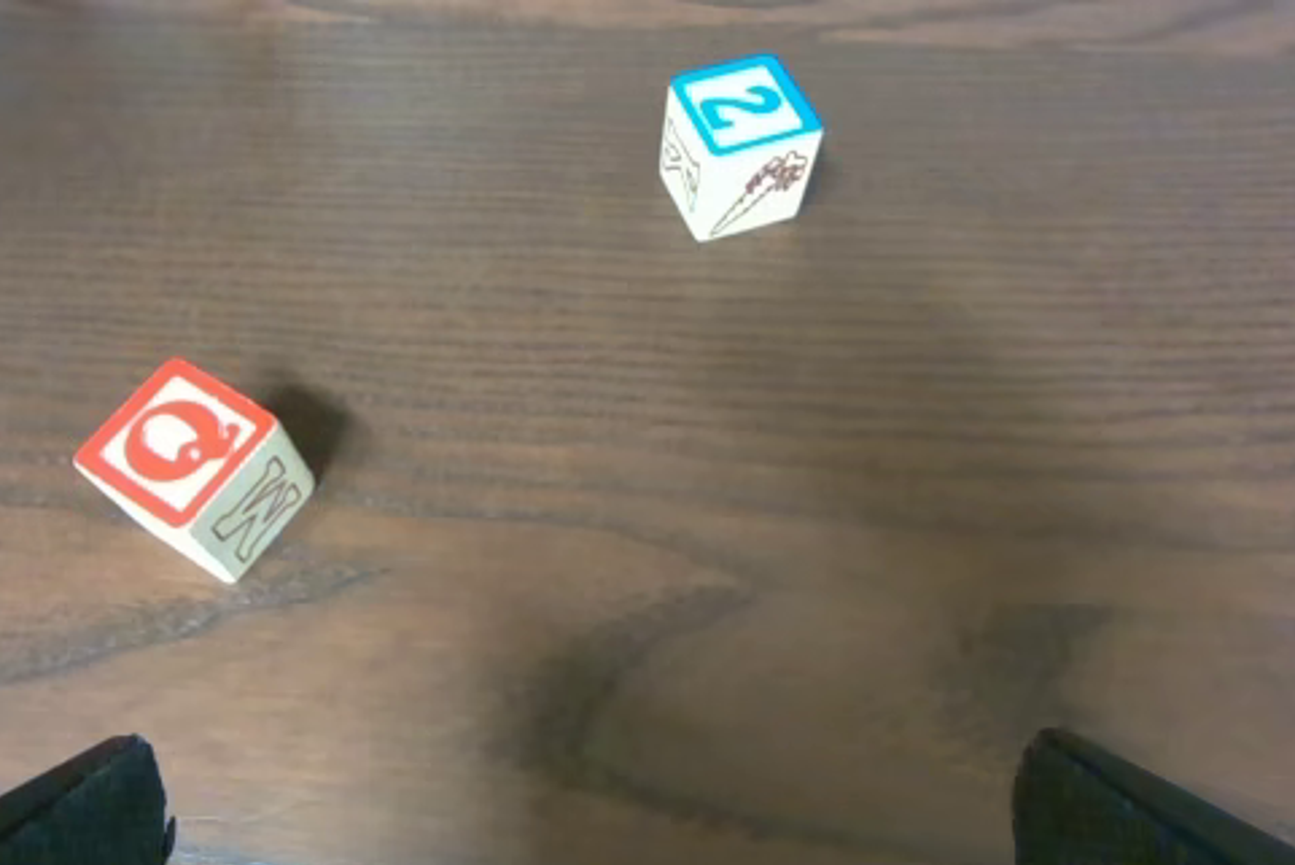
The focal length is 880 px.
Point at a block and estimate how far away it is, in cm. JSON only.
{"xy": [741, 130], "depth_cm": 20.8}
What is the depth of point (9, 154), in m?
0.25
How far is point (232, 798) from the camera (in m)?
0.17
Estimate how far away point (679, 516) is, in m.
0.20
